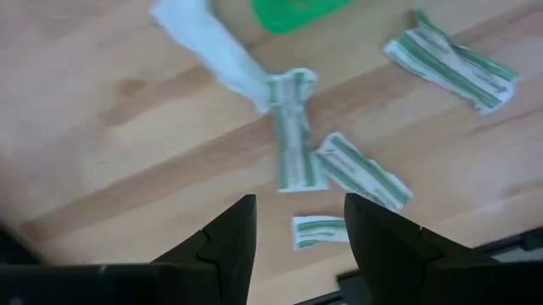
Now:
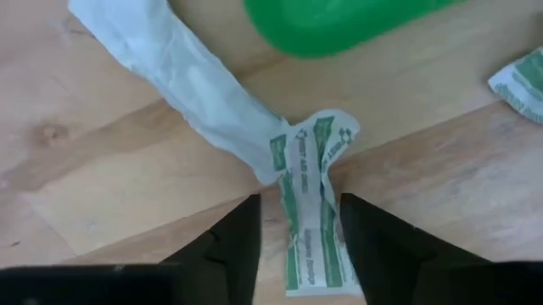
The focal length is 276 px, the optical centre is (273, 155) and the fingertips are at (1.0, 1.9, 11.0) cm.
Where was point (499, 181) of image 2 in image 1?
[400, 110]
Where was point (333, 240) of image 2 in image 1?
[307, 154]
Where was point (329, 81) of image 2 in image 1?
[298, 50]
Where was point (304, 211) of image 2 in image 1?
[287, 130]
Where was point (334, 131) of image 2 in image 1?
[304, 81]
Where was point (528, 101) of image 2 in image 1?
[407, 61]
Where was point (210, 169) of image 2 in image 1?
[229, 106]
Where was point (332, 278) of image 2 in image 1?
[308, 180]
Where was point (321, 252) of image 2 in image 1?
[301, 162]
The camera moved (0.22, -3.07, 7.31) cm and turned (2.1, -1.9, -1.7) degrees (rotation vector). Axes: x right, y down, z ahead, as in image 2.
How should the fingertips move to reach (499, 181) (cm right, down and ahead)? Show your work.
In image 1: (400, 110)
Lens distortion: small
Without the rotation = (400, 110) rotated by (-2.1, 1.9, 1.7) degrees = (412, 124)
Shift in x = 412 − 499 = -87 px
Pixels from centre = 412 − 273 = 139 px
Depth = (focal length × move right − pixels from centre × move ahead) ÷ shift = (276 × 0.22 − 139 × 7.31) ÷ (-87) = (60.72 − 1016.09) ÷ (-87) = -955.37 ÷ (-87) = 11.0 cm
Right of the camera = (x − centre x) × depth ÷ focal length = (499 − 273) × 11.0 ÷ 276 = 9.0 cm
Down from the camera = (y − centre y) × depth ÷ focal length = (181 − 155) × 11.0 ÷ 276 = 1.0 cm
From the fingertips = (right, down, depth) − fingertips = (9.0, 1.0, 11.0) − (1.0, 1.9, 11.0) = (8.0, -0.9, 0.0) cm
Is that point where the fingertips would close? no
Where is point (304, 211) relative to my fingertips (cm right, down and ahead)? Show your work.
In image 1: (287, 130)
Lens distortion: small
Without the rotation = (287, 130) rotated by (-2.1, 1.9, 1.7) degrees = (297, 141)
Shift in y = 141 − 211 = -70 px
Pixels from centre = 141 − 155 = -14 px
Depth = (focal length × move down − pixels from centre × move ahead) ÷ shift = (276 × (-3.07) − (-14) × 7.31) ÷ (-70) = (-847.32 − (-102.34)) ÷ (-70) = -744.98 ÷ (-70) = 10.6 cm
Right of the camera = (x − centre x) × depth ÷ focal length = (304 − 273) × 10.6 ÷ 276 = 1.2 cm
Down from the camera = (y − centre y) × depth ÷ focal length = (211 − 155) × 10.6 ÷ 276 = 2.2 cm
From the fingertips = (right, down, depth) − fingertips = (1.2, 2.2, 10.6) − (1.0, 1.9, 11.0) = (0.2, 0.3, -0.4) cm
Is that point where the fingertips would close? yes
